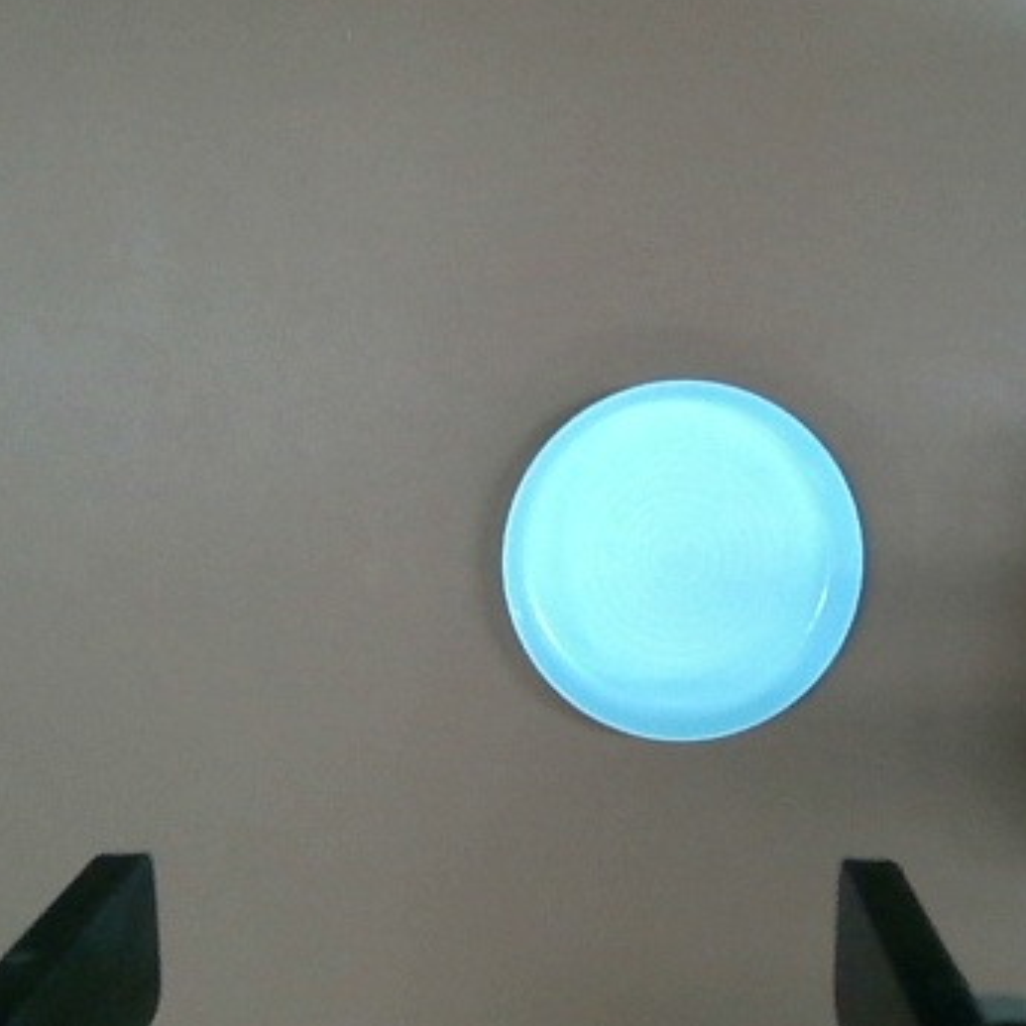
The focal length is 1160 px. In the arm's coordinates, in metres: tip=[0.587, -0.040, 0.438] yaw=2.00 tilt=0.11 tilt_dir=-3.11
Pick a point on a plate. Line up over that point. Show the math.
Plate: pixel (679, 554)
Spot straight below the gripper: (516, 620)
Error right in the image ≈ 0.085 m
Error up in the image ≈ 0.032 m
Image right, in the arm's axes = (cos(yaw), sin(yaw)) = (cos(2.00), sin(2.00)) = (-0.416, 0.909)
Image up, in the arm's axes = (-sin(yaw), cos(yaw)) = (-0.909, -0.416)
Move = error right × image right + error up × image up = 0.085 × (-0.416, 0.909) + 0.032 × (-0.909, -0.416) = (-0.064, 0.064) m
New position = tip + move = (0.587, -0.040) + (-0.064, 0.064) = (0.523, 0.024) m
Length of the move = √((-0.064)² + 0.064²) = 0.091 m
Lined up already (within 0.02 m)? 0.091 ≥ 0.02, so no
